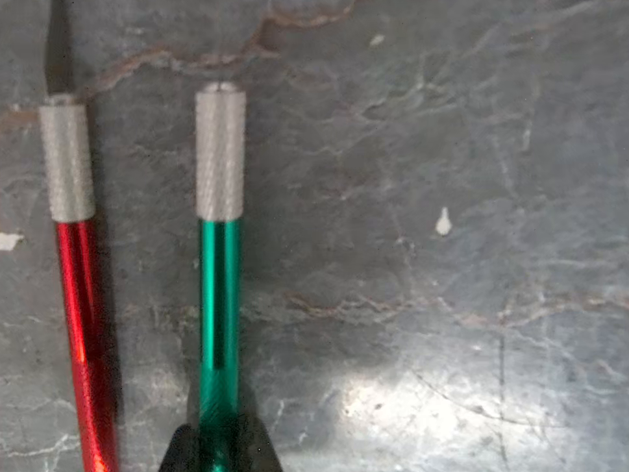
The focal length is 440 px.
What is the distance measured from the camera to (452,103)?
0.255 ft

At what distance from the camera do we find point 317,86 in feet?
0.25

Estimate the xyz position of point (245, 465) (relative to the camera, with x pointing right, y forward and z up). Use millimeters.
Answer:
(-13, 82, -39)

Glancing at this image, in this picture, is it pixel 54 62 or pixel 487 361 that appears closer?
pixel 54 62

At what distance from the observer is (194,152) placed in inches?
3.02

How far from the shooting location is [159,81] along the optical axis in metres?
0.07

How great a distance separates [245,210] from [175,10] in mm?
35

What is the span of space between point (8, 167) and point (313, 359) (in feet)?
0.23

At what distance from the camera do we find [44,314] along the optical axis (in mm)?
85

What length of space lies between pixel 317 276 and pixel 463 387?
0.04 metres

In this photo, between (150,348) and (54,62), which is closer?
(54,62)

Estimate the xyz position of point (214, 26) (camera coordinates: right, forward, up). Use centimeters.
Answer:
(-1.7, 7.0, 3.3)

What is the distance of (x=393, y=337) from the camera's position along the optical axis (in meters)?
0.09

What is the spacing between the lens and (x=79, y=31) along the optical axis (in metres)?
0.07

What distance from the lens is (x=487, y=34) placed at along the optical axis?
75 millimetres

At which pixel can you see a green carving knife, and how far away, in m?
[219, 294], 0.080 m
